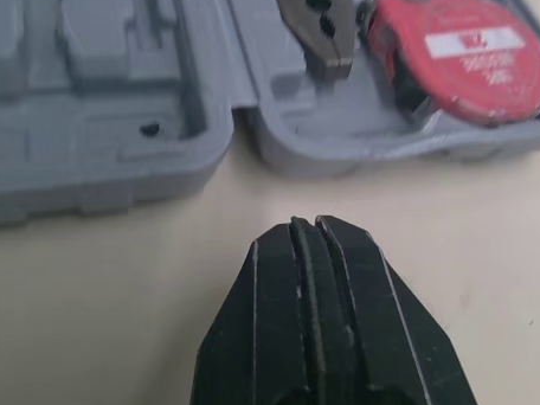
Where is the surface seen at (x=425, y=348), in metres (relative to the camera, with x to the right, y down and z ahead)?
(0.020, 0.019, 0.061)

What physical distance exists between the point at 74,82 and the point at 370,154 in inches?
3.29

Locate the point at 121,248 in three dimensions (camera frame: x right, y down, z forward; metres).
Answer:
(-0.037, 0.011, 0.120)

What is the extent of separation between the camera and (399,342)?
0.200 feet

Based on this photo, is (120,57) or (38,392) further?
(120,57)

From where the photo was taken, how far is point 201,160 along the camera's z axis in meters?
0.113

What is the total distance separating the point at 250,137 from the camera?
5.57 inches

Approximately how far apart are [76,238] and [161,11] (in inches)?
2.74

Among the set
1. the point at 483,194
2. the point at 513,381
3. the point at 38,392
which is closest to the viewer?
the point at 38,392

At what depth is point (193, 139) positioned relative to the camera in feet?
0.377

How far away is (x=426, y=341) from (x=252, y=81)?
0.287 feet

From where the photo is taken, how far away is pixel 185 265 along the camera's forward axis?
12.1cm

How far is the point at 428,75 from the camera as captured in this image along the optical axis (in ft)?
0.459

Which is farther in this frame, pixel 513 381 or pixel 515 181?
pixel 515 181

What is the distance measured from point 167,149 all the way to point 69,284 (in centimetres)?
4.0

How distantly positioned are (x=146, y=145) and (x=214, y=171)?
1.9 cm

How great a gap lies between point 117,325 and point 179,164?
1.59 inches

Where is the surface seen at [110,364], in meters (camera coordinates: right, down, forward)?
(-0.036, 0.037, 0.109)

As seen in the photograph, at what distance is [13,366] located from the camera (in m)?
0.106

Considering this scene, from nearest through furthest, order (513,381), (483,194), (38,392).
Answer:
(38,392)
(513,381)
(483,194)

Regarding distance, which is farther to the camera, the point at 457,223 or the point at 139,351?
the point at 457,223

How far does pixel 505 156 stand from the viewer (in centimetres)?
15.5

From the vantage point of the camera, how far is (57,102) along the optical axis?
0.133 metres
